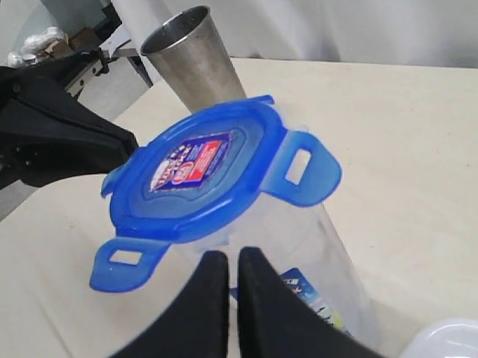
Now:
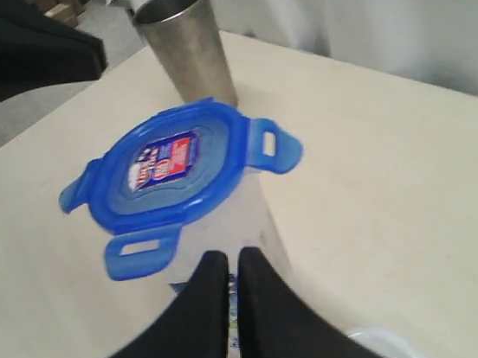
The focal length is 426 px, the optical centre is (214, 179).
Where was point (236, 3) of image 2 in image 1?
[238, 28]
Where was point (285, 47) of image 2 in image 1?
[292, 61]
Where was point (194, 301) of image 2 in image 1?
on the gripper
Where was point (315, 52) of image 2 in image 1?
[323, 60]
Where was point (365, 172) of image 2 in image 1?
[401, 163]
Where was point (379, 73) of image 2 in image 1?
[394, 67]
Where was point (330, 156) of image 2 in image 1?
[360, 154]
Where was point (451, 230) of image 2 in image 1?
out of view
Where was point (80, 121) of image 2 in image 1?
hidden
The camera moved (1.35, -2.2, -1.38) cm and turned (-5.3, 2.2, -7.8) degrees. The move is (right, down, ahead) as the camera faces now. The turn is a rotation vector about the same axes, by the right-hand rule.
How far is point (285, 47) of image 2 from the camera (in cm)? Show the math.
In image 1: (292, 61)
Lens distortion: small
With the camera's turn undone = (292, 61) rotated by (5.3, -2.2, 7.8) degrees = (296, 29)
Disparity in y = 29 - 47 = -18 px
Pixels from centre = 29 - 179 = -150 px
Depth = (focal length · move down - pixels from centre · move ahead) / disparity = (426 · (-2.2) - (-150) · (-1.38)) / (-18) = (-937.2 - 207) / (-18) = -1144.2 / (-18) = 63.6 cm
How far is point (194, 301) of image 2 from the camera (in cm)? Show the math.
In image 1: it moves with the camera, so can't triangulate
Estimated depth ≈ 8.6 cm
